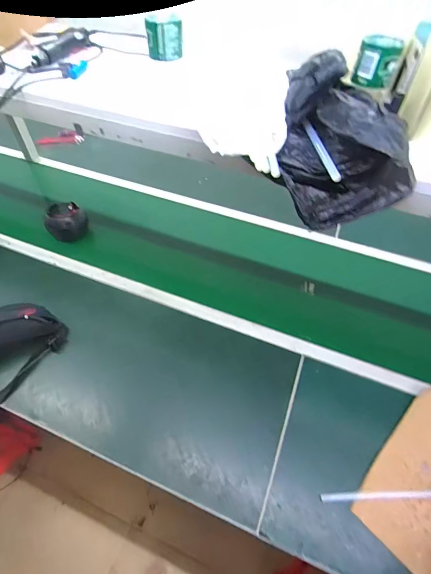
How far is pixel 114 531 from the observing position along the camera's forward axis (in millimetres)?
1163

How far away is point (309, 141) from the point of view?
1.686ft

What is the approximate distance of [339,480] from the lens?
0.652 meters

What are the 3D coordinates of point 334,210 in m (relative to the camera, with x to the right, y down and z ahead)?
(0.177, -0.113, 0.474)

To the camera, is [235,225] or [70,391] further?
[235,225]

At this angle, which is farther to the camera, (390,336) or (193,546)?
(390,336)

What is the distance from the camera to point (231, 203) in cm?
124.0

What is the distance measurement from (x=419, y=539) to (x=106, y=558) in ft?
3.429

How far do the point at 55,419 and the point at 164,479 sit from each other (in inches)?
10.96

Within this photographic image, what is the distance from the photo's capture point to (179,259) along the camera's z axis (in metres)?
1.268

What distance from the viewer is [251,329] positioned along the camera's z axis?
34.19 inches

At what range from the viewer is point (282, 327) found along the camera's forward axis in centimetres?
119.7

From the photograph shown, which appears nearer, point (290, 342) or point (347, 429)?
point (347, 429)

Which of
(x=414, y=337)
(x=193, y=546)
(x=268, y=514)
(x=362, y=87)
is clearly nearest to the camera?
(x=362, y=87)

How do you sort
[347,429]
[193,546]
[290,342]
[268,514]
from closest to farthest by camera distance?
[268,514], [347,429], [290,342], [193,546]

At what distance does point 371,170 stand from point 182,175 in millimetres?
985

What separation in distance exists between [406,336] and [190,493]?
1182 millimetres

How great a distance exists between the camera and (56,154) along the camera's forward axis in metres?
1.445

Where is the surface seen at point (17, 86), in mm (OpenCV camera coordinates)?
(-387, -393, 624)

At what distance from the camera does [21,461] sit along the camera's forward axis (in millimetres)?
1264

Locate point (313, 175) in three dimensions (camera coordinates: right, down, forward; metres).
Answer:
(0.148, -0.168, 0.481)

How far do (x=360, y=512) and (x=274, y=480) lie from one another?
0.549 ft

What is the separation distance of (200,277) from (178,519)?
0.905 metres
